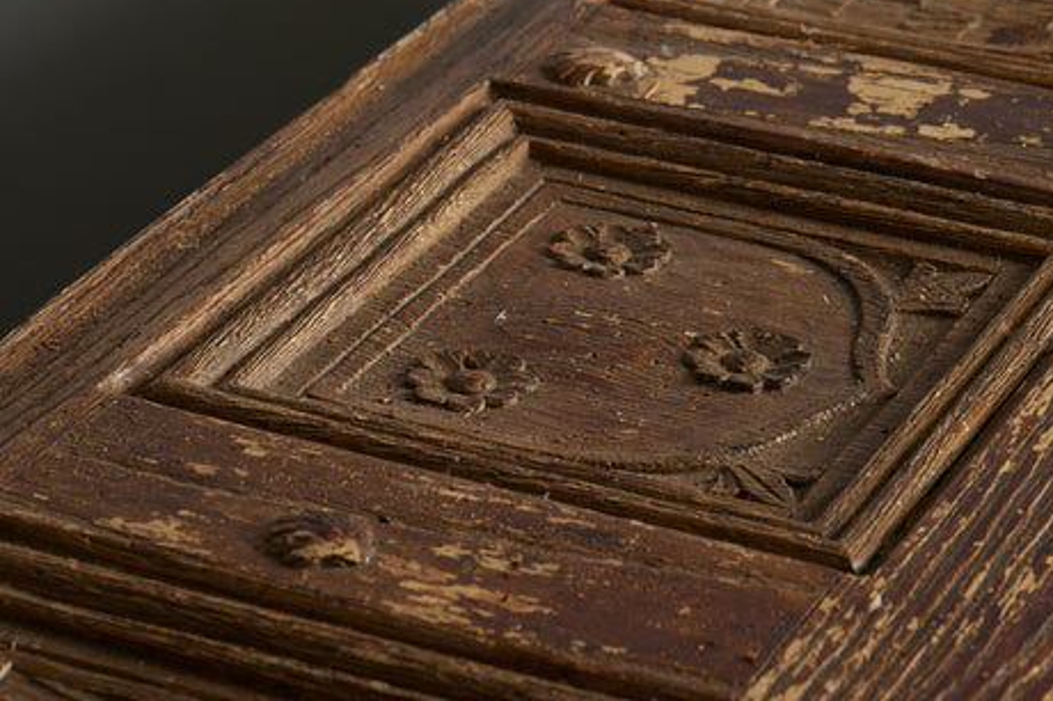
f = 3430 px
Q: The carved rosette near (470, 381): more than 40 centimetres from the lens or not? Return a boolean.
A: True
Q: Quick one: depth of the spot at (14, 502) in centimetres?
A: It's roughly 92.6 centimetres from the lens.
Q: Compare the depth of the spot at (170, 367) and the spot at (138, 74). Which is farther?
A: The spot at (138, 74) is more distant.
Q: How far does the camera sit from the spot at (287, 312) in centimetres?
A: Approximately 102.0 centimetres.
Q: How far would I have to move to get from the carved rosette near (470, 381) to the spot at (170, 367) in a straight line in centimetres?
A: My estimate is 8.6 centimetres.
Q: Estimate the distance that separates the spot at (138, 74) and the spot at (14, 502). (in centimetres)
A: Best guess: 54.8 centimetres.
